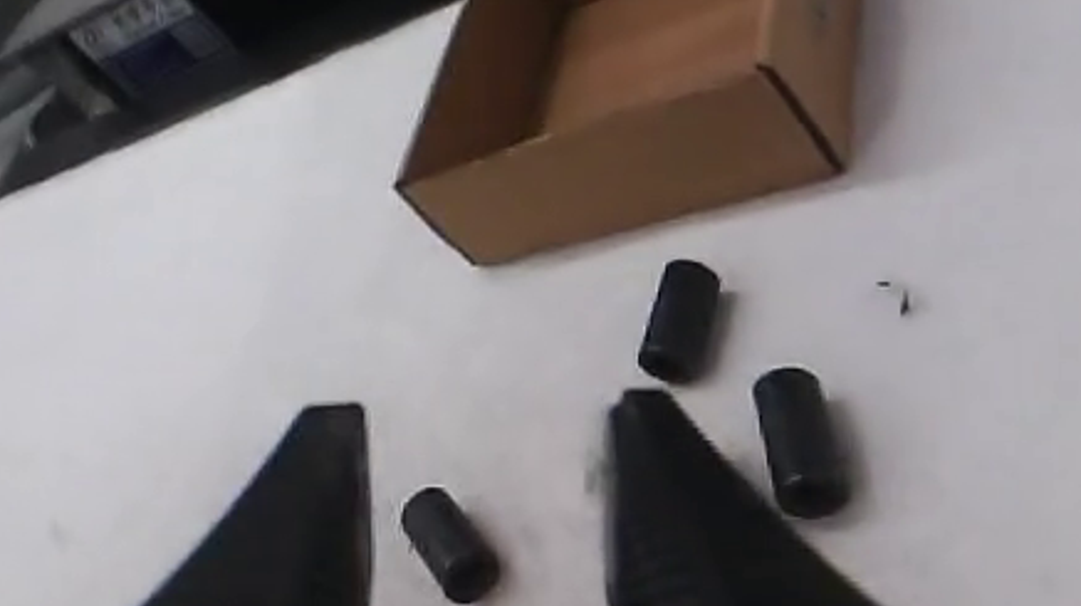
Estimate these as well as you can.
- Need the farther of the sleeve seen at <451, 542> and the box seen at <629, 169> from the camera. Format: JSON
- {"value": "box"}
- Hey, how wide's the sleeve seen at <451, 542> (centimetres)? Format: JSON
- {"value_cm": 1.7}
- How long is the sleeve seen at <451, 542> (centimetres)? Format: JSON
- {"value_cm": 3.5}
